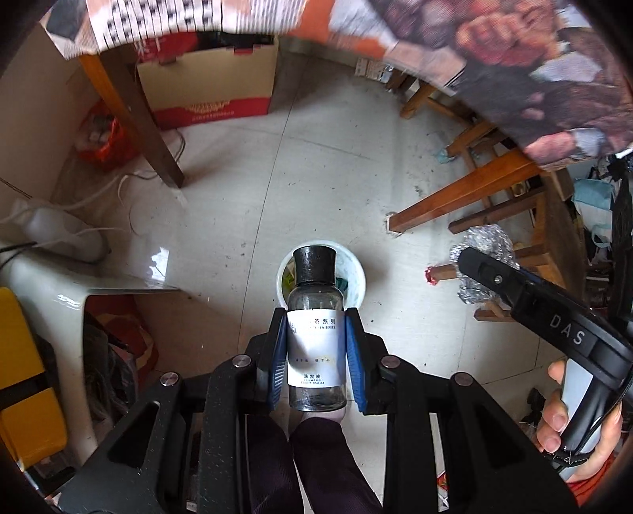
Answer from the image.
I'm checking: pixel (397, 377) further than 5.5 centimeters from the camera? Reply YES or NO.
YES.
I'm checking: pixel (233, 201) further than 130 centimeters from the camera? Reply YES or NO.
NO.
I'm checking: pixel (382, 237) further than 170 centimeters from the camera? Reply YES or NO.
NO.
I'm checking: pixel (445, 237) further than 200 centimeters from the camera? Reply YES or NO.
NO.
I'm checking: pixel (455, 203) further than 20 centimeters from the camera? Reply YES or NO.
YES.
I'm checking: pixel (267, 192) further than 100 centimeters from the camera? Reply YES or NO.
NO.
